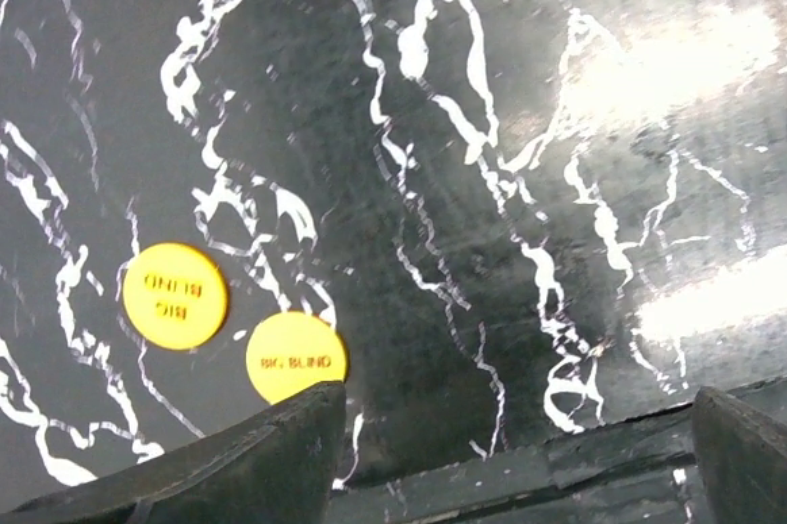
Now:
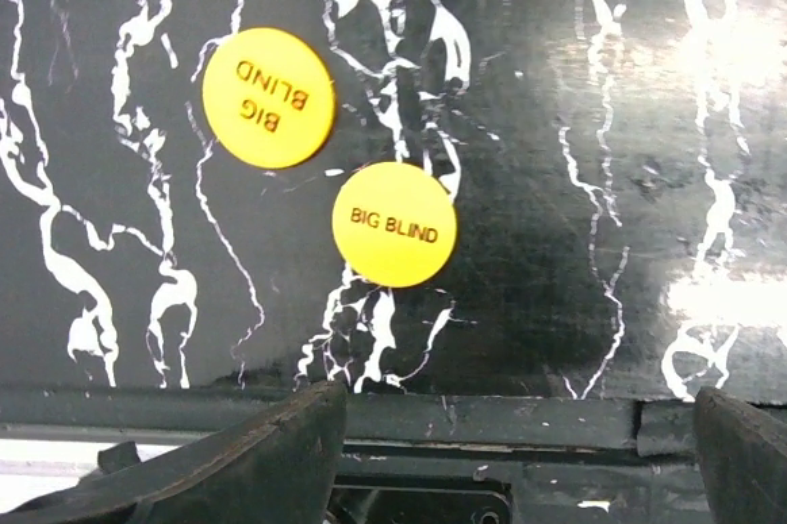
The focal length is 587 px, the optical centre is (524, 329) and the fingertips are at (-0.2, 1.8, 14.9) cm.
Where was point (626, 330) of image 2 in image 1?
[506, 388]
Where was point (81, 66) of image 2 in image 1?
[36, 314]
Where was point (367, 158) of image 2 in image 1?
[260, 317]
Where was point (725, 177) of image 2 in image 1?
[538, 245]
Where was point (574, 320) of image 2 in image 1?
[461, 393]
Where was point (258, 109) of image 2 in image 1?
[169, 306]
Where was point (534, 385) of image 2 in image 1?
[450, 455]
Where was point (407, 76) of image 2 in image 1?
[270, 247]
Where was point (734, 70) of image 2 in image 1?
[513, 163]
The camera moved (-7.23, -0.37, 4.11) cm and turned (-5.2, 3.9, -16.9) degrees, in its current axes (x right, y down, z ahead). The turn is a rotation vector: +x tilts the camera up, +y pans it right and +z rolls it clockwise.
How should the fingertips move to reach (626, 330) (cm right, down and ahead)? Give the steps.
Match in image 1: (506, 388)
Lens distortion: small
Corrected for the turn = (506, 388) rotated by (5.2, -3.9, 16.9) degrees = (458, 322)
Disparity in x = 458 - 626 = -168 px
Pixels from centre = 458 - 524 = -66 px
Depth = (focal length · move right - pixels from centre · move ahead) / disparity = (587 · (-7.23) - (-66) · 4.11) / (-168) = (-4244.01 - (-271.26)) / (-168) = -3972.75 / (-168) = 23.6 cm
Right of the camera = (x - centre x) · depth / focal length = (626 - 524) · 23.6 / 587 = 4.1 cm
Down from the camera = (y - centre y) · depth / focal length = (330 - 329) · 23.6 / 587 = 0.0 cm
Offset = (right, down, depth) - fingertips = (4.1, 0.0, 23.6) - (-0.2, 1.8, 14.9) = (4.3, -1.8, 8.7) cm
Between the fingers? no
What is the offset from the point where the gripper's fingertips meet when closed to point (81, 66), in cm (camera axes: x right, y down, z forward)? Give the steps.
Match in image 1: (36, 314)
Lens distortion: small
Corrected for the turn = (36, 314) rotated by (5.2, -3.9, 16.9) degrees = (-9, 99)
Disparity in x = -9 - 81 = -90 px
Pixels from centre = -9 - 524 = -533 px
Depth = (focal length · move right - pixels from centre · move ahead) / disparity = (587 · (-7.23) - (-533) · 4.11) / (-90) = (-4244.01 - (-2190.63)) / (-90) = -2053.38 / (-90) = 22.8 cm
Right of the camera ≈ -17.5 cm
Down from the camera ≈ -10.4 cm
Offset = (right, down, depth) - fingertips = (-17.5, -10.4, 22.8) - (-0.2, 1.8, 14.9) = (-17.3, -12.2, 7.9) cm
Between the fingers? no
